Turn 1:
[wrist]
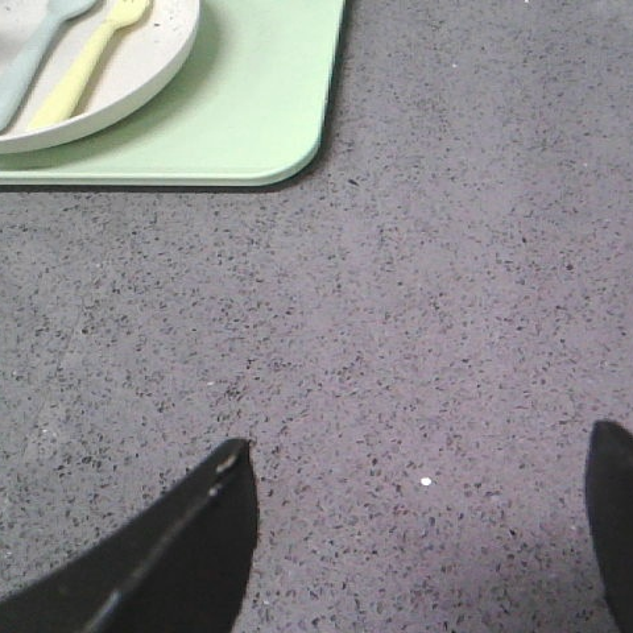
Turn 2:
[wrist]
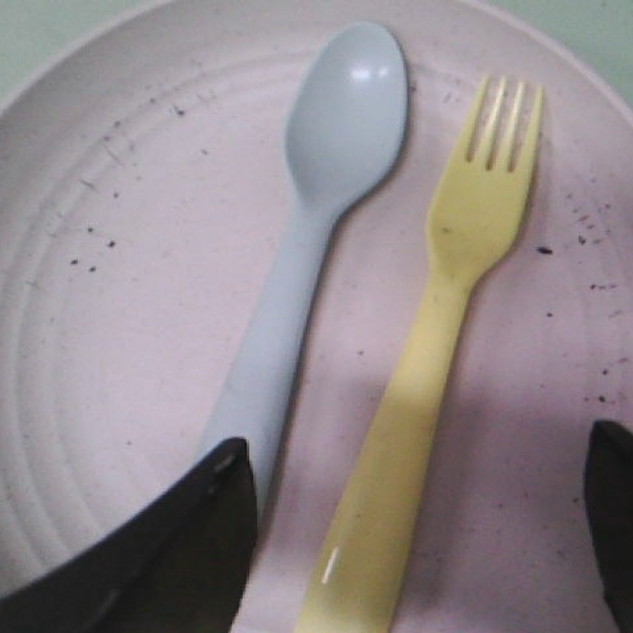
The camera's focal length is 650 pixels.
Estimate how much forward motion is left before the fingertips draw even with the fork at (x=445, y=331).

Looking down the gripper's axis, the fingertips are behind the fork at (x=445, y=331) by 6.0 cm.

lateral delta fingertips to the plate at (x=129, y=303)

To line the gripper up with the plate at (x=129, y=303), it needs to move 8.3 cm left.

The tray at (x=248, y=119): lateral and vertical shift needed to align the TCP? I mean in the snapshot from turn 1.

Pointing the fingers straight at the tray at (x=248, y=119) calls for a shift of 10.2 cm left and 3.7 cm up.

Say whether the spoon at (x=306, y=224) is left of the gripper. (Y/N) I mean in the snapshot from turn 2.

Y

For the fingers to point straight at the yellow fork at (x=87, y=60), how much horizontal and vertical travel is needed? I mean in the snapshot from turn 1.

The sideways and vertical offset from the gripper's axis to the yellow fork at (x=87, y=60) is 21.1 cm left and 6.8 cm up.

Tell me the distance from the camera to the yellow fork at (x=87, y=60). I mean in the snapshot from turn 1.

From the lens, the yellow fork at (x=87, y=60) is about 41.2 cm away.

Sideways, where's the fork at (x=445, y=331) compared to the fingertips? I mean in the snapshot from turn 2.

The horizontal offset in the image from the tool tip to the fork at (x=445, y=331) is 0.5 cm right.

